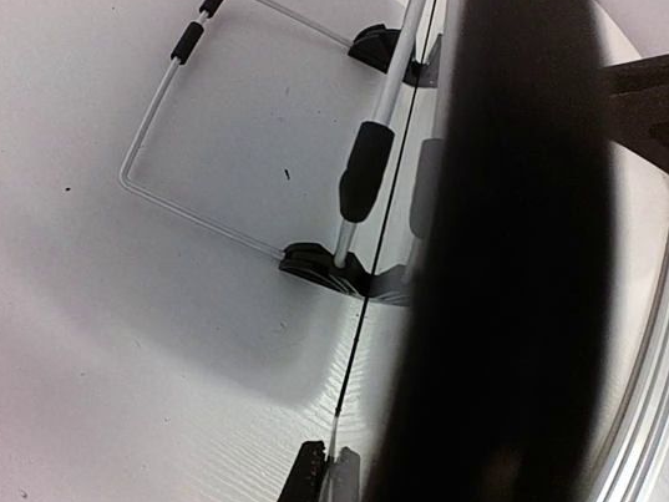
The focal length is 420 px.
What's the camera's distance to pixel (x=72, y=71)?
I'd say 20.7 centimetres.
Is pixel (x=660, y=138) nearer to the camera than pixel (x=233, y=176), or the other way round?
Pixel (x=660, y=138), it seems.
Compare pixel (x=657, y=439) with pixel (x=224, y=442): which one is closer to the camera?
Pretty sure it's pixel (x=224, y=442).
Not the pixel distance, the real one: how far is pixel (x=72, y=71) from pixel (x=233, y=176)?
Somewhere around 12.4 centimetres.
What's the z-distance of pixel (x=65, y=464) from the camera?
16.9 centimetres or so.
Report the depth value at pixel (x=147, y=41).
22.6 centimetres.
